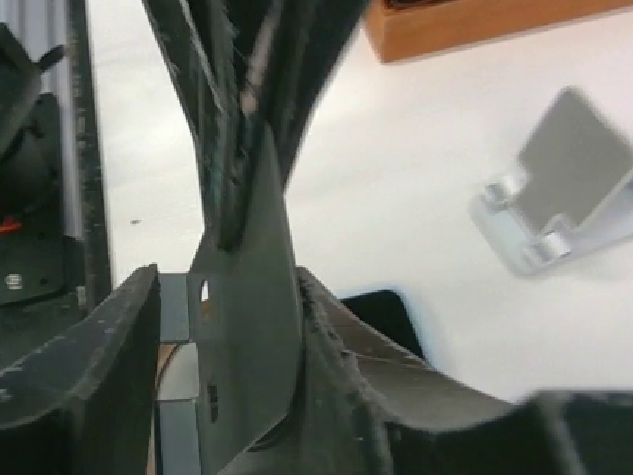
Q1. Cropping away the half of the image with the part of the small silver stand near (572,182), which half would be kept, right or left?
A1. Left.

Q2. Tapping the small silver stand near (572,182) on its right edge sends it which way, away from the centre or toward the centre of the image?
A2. Toward the centre.

